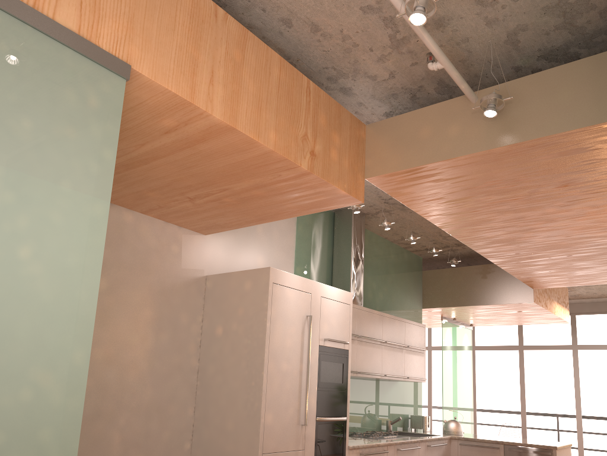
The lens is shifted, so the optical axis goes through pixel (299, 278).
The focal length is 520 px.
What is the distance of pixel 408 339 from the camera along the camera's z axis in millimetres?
6458

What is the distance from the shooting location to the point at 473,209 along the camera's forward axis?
4054mm

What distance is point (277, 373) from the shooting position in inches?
157

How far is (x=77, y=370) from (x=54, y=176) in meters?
0.68

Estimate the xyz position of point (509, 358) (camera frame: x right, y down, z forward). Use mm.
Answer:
(4447, 1681, 11094)

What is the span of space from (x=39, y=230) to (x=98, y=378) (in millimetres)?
2069

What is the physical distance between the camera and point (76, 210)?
189cm

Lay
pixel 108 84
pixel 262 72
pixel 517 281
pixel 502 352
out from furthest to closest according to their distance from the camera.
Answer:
pixel 502 352
pixel 517 281
pixel 262 72
pixel 108 84

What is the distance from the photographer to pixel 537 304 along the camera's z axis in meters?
6.92

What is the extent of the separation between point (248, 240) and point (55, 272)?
3.14 m

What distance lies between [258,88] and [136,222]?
5.48 ft

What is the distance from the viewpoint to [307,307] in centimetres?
436

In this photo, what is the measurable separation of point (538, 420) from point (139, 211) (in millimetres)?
9510

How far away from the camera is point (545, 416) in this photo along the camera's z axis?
10461 mm

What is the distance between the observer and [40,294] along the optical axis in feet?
5.78

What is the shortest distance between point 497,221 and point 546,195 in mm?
622

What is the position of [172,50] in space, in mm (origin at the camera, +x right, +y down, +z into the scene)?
(-561, -1011, 2316)

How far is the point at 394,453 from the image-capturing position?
530cm

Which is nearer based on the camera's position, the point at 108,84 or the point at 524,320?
the point at 108,84

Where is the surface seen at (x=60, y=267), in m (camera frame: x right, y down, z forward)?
(-0.83, -0.04, 1.82)

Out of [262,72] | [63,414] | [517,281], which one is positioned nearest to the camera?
[63,414]

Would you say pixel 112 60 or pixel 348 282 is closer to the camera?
pixel 112 60

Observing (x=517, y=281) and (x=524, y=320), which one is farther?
(x=524, y=320)
